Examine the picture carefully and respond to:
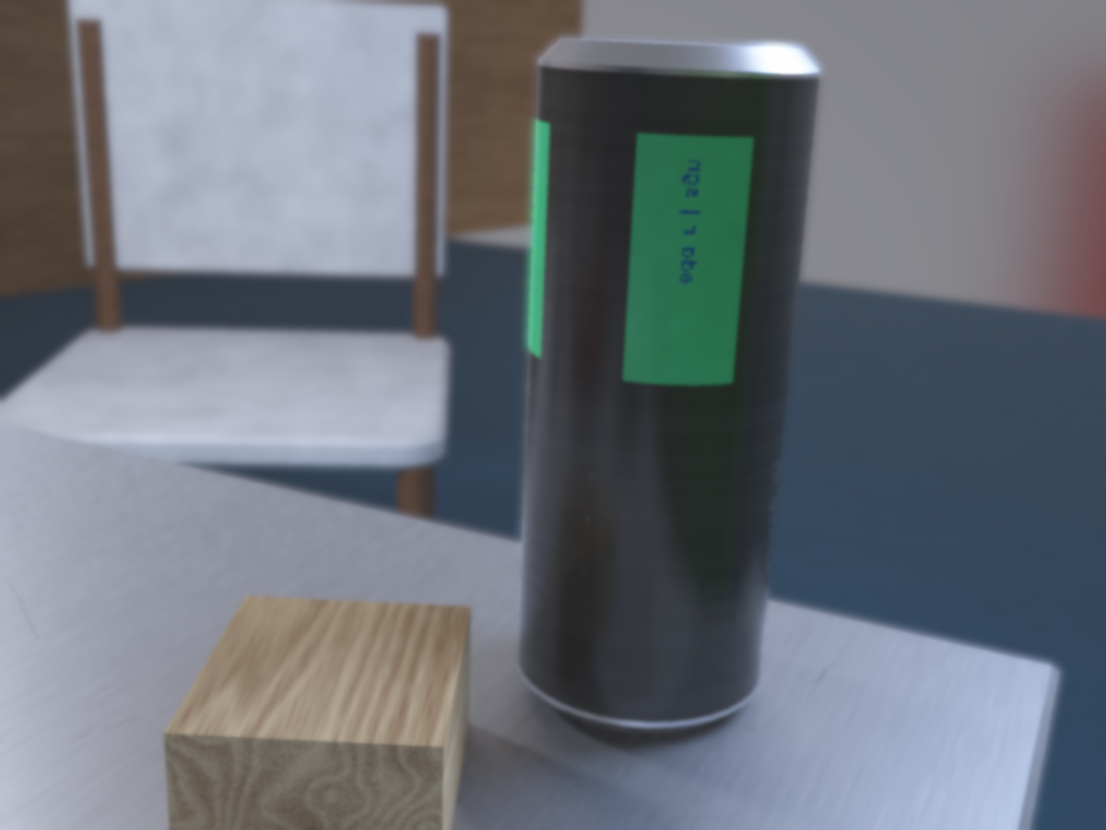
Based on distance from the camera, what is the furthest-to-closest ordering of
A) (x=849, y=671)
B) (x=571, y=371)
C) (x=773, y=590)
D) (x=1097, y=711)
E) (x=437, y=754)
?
(x=773, y=590) > (x=1097, y=711) > (x=849, y=671) > (x=571, y=371) > (x=437, y=754)

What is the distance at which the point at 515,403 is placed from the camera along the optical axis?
288.2cm

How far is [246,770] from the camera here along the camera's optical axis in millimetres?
201

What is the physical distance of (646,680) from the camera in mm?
246

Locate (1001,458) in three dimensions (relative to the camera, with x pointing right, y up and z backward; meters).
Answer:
(0.945, -0.092, -2.639)

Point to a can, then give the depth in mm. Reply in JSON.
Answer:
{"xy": [658, 371], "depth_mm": 227}

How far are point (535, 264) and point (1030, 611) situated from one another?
187.8 cm

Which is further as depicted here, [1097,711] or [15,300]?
[15,300]

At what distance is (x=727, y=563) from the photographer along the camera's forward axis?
9.55 inches

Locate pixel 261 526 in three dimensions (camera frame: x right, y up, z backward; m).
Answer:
(-0.081, -0.031, -0.348)

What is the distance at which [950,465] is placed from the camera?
8.484 feet

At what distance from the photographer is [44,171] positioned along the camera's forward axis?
3725 millimetres

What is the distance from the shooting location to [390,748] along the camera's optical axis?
200 mm

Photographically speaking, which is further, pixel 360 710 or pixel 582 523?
pixel 582 523

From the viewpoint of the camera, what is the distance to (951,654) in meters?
0.292

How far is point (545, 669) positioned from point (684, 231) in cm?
9.5

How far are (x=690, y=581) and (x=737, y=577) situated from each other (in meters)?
0.011

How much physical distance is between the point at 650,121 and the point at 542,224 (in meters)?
0.031
